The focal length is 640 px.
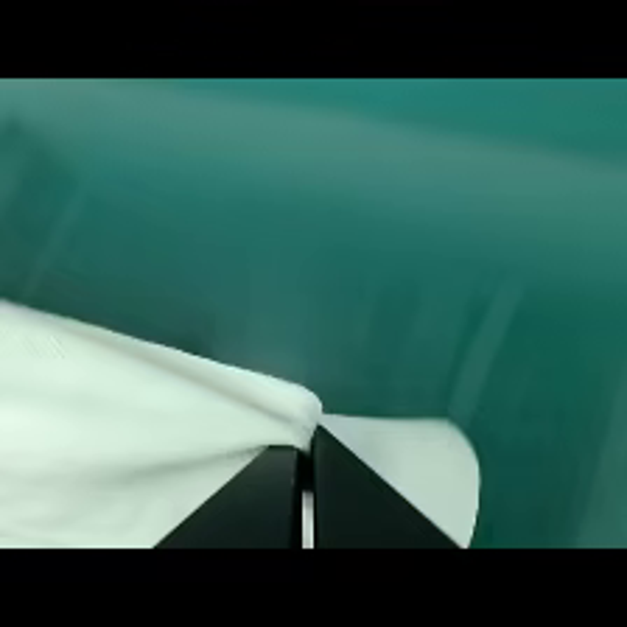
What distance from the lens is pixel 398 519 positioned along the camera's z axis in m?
0.117
